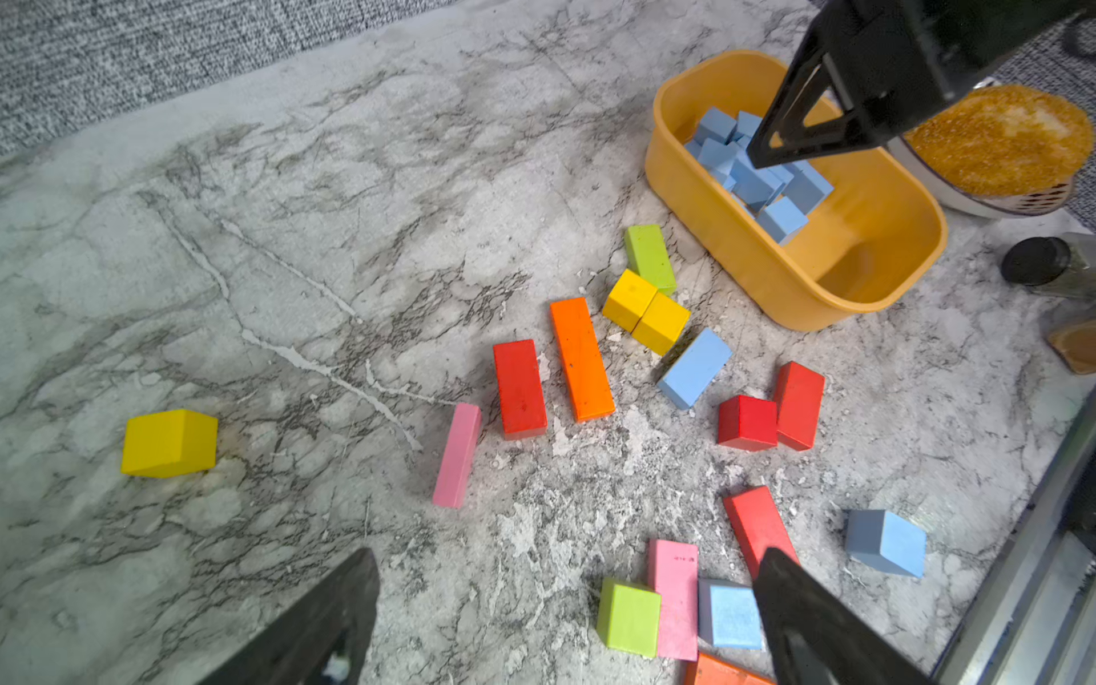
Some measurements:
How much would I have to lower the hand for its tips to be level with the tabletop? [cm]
Approx. 16.7 cm.
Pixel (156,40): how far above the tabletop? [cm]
Approx. 1.7 cm.
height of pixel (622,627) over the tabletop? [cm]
Approx. 2.9 cm.
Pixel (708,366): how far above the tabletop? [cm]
Approx. 1.5 cm.
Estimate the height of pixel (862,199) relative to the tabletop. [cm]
Approx. 3.1 cm.
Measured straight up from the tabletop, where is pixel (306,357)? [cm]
Approx. 0.0 cm.
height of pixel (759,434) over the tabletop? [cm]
Approx. 2.8 cm.
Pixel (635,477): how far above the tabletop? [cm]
Approx. 0.0 cm.
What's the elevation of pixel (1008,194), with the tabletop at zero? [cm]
Approx. 2.9 cm.
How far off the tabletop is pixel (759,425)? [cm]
Approx. 2.8 cm.
